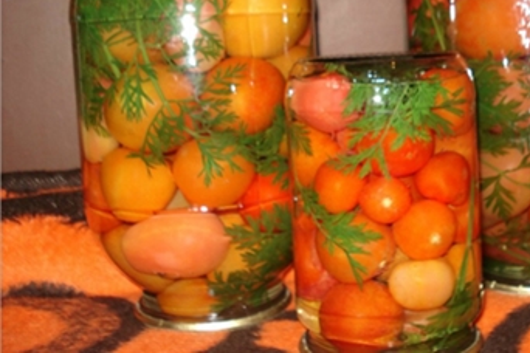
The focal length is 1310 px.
[request] I'm curious how wide the pink tomato at pixel x=323, y=102 is. Report lengths in millimetres.
[reply] 36
[request] Using depth, how far is the orange tomato at pixel x=177, y=245 from the pink tomato at pixel x=323, y=102 in millimetres?
[reply] 117
[request] what depth is the orange tomato at pixel x=177, y=245 at
Report lengths in millimetres.
[reply] 700
[request] In the real world, how long is the orange tomato at pixel x=177, y=245 in millimetres?
[reply] 58
